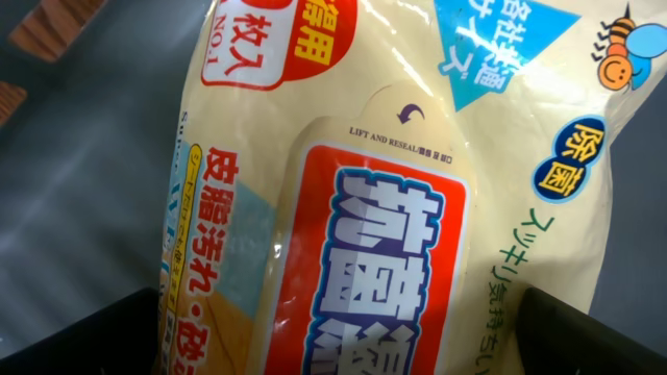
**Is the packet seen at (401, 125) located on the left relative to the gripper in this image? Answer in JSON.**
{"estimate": false}

